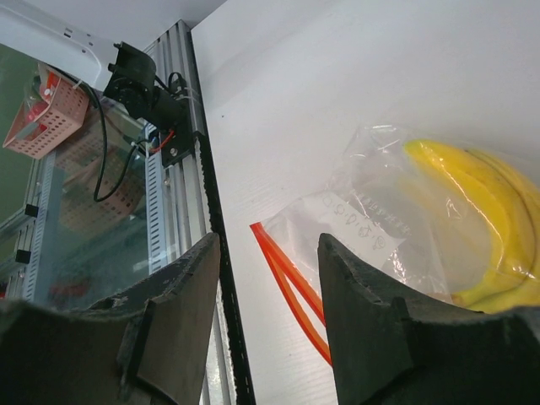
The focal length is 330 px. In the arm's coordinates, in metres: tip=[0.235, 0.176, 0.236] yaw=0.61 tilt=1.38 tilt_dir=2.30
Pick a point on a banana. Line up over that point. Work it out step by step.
Banana: pixel (464, 173)
Spot straight below the gripper: (390, 304)
Offset right in the picture ~ 0.090 m
Offset up in the picture ~ 0.086 m
Picture right, in the arm's axes = (cos(yaw), sin(yaw)) = (cos(0.61), sin(0.61)) = (0.820, 0.573)
Picture up, in the arm's axes = (-sin(yaw), cos(yaw)) = (-0.573, 0.820)
Move = offset right * picture right + offset up * picture up = 0.090 * (0.820, 0.573) + 0.086 * (-0.573, 0.820) = (0.025, 0.122) m
Goal = tip + move = (0.235, 0.176) + (0.025, 0.122) = (0.260, 0.298) m
Distance to move = sqrt(0.025**2 + 0.122**2) = 0.125 m
Lined up to begin with (within 0.02 m)? 0.125 >= 0.02, so no
